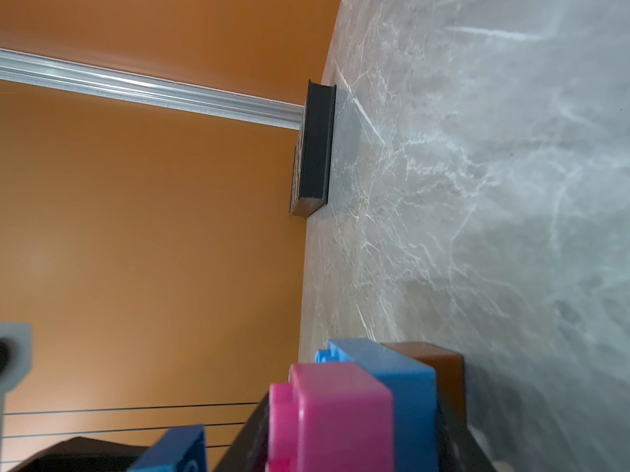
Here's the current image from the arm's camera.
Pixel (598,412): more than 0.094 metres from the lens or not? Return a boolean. False
